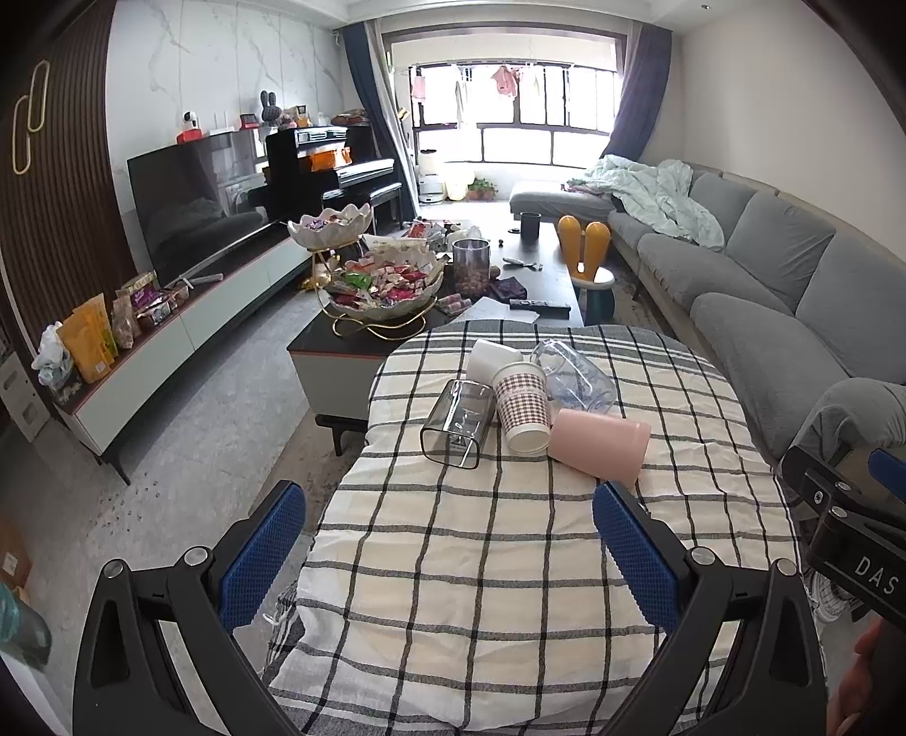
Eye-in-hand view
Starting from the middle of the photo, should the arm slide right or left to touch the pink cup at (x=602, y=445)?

Right

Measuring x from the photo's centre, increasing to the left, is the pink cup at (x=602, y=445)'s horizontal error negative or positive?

Negative

